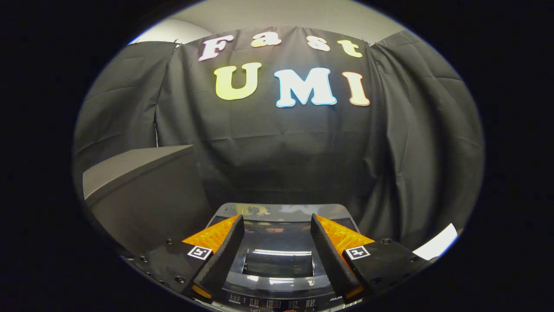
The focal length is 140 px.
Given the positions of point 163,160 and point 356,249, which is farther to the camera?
point 163,160

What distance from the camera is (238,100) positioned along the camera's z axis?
0.766 metres

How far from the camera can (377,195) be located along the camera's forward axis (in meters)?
0.810

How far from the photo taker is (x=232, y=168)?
854mm

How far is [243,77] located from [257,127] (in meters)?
0.413

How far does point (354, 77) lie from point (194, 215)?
115.7 cm

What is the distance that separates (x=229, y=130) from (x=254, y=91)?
12.38 inches

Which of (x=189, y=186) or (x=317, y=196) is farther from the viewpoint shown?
(x=317, y=196)

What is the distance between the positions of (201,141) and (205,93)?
37.2 cm

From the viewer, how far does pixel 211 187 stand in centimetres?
88.2

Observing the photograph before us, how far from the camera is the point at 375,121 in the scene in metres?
0.754

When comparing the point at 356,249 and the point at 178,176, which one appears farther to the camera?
the point at 178,176

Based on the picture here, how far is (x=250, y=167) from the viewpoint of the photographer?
837 millimetres

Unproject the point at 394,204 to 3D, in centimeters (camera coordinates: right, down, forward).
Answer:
(68.3, 29.3, 60.8)

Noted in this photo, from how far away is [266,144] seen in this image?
31.52 inches

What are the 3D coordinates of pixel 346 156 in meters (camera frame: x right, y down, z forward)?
(0.401, -0.039, 0.806)

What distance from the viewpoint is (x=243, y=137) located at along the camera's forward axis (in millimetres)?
805

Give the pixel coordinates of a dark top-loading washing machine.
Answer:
(277,264)
